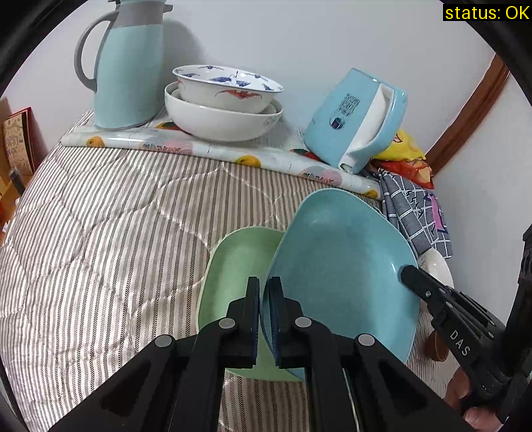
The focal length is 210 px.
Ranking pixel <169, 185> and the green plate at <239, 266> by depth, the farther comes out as pixel <169, 185>.
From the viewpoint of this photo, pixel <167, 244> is 199 millimeters away.
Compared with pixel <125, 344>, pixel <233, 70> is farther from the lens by 173 millimeters.
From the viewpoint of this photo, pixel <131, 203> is 206 millimeters away.
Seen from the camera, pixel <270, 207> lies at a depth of 273 millimeters.
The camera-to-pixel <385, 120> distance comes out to 231 millimeters.
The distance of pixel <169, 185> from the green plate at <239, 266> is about 139 millimeters.
